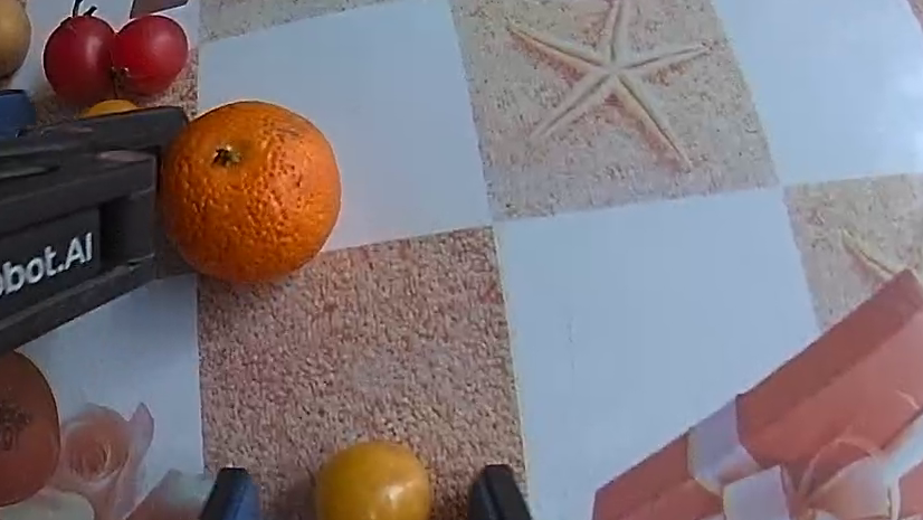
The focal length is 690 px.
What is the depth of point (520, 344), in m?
0.132
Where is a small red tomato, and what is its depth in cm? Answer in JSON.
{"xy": [151, 45], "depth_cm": 15.2}
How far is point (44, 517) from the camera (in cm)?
14.4
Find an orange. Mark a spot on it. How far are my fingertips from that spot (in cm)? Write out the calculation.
Where the fingertips would meet: pixel (367, 506), depth ≈ 12.9 cm
Orange: pixel (250, 176), depth ≈ 12.2 cm
Ahead = object depth - fingertip depth = 12.2 - 12.9 = -0.7 cm
Right of the fingertips ≈ -2.1 cm
Down from the fingertips ≈ -6.2 cm
Distance = √(ahead² + right² + down²) = √((-0.7)² + (-2.1)² + (-6.2)²) = 6.6 cm
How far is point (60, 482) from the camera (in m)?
0.145
